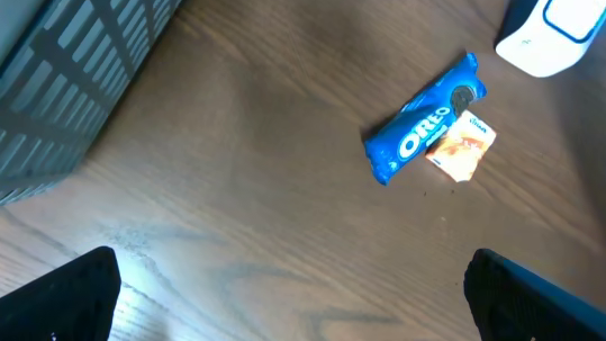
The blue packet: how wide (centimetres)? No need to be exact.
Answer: The physical width of the blue packet comes out to 6 cm.
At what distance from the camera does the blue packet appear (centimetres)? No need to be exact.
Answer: The blue packet lies at roughly 41 cm from the camera.
